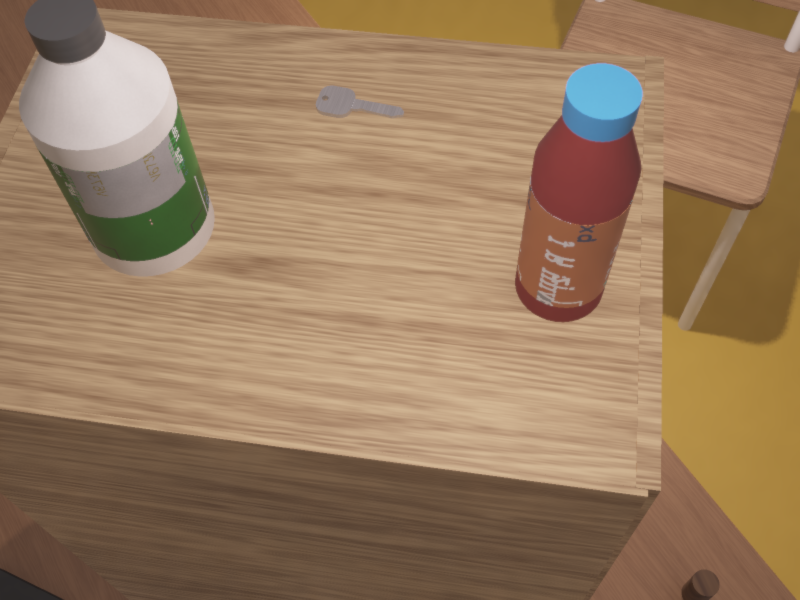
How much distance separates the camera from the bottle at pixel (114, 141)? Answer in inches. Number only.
16.1
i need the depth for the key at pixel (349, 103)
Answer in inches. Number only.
21.8
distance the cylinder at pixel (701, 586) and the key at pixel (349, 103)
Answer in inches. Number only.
24.6
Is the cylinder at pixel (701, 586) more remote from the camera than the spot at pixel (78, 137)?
Yes
